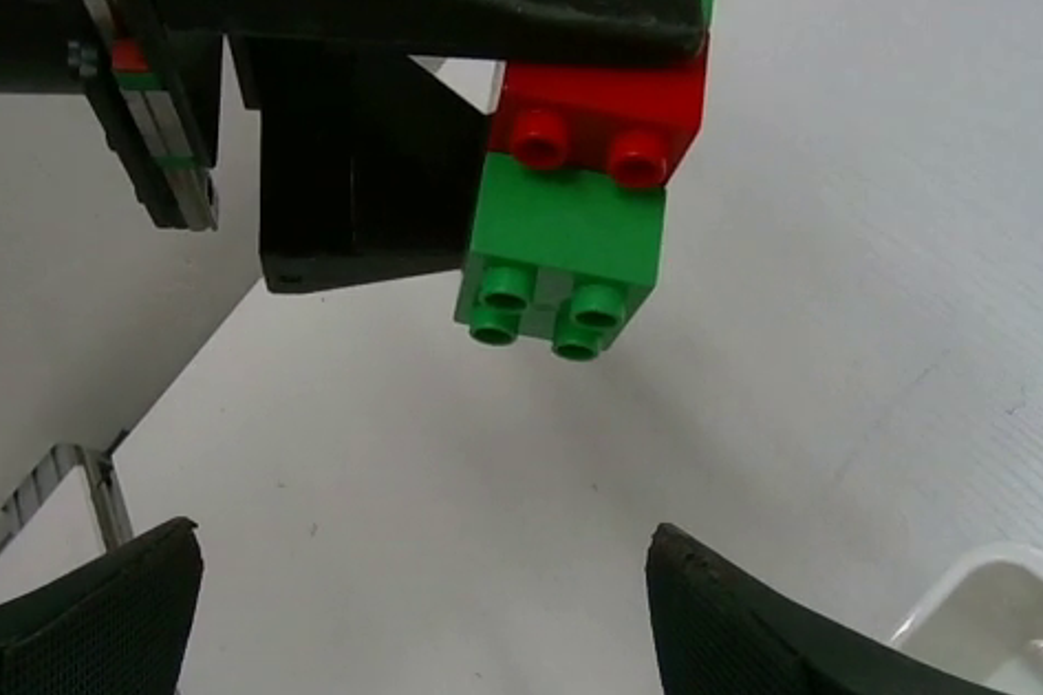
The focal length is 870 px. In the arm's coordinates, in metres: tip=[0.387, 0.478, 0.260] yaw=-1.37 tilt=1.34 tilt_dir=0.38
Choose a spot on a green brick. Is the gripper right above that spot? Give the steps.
Green brick: at (567, 246)
Going straight down, the gripper lands at: (809, 688)
Offset right in the picture ~ 0.035 m (measured parallel to the ground, though from here the point appears left of the landing spot)
Offset up in the picture ~ 0.043 m
Picture right, in the arm's axes = (cos(yaw), sin(yaw)) = (cos(-1.37), sin(-1.37)) = (0.199, -0.980)
Picture up, in the arm's axes = (-sin(yaw), cos(yaw)) = (0.980, 0.199)
Move = offset right * picture right + offset up * picture up = 0.035 * (0.199, -0.980) + 0.043 * (0.980, 0.199) = (0.049, -0.026) m
Goal = tip + move = (0.387, 0.478) + (0.049, -0.026) = (0.436, 0.452) m
Distance to move = sqrt(0.049**2 + (-0.026)**2) = 0.055 m
Lined up (within 0.02 m)? 0.055 >= 0.02, so no
